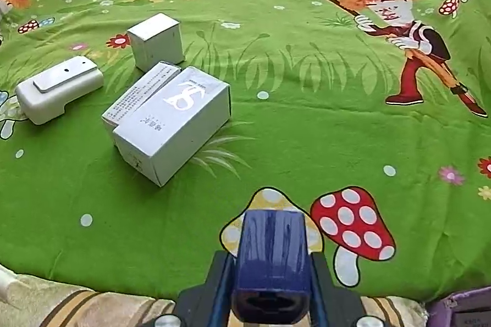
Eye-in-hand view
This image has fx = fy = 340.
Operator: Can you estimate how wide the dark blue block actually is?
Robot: 2cm
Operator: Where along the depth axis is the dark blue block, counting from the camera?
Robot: 10cm
